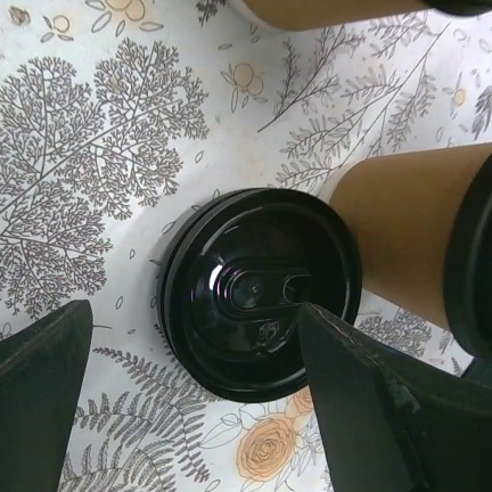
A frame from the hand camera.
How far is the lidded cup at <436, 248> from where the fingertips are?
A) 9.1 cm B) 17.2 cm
A
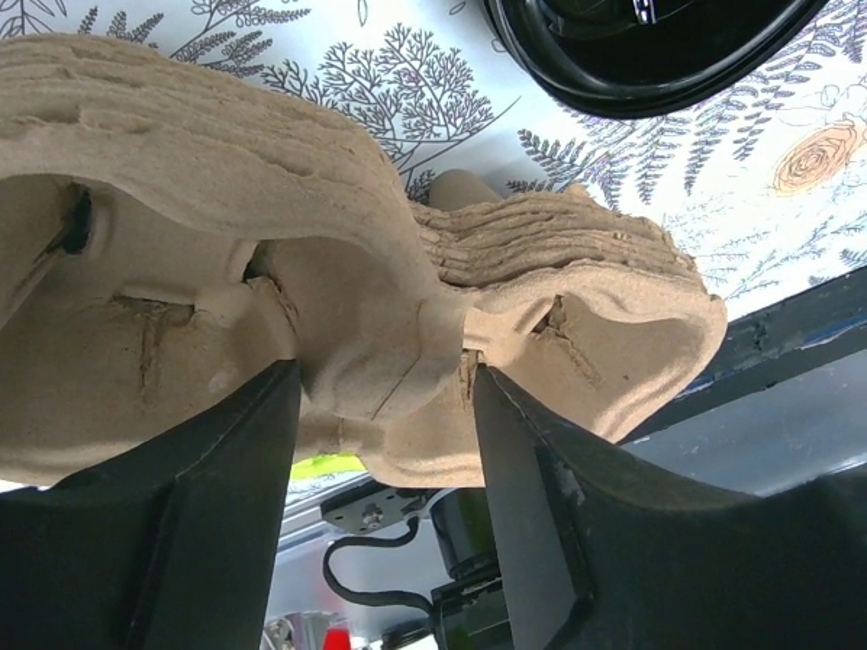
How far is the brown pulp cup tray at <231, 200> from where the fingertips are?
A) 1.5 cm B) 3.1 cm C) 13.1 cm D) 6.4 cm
D
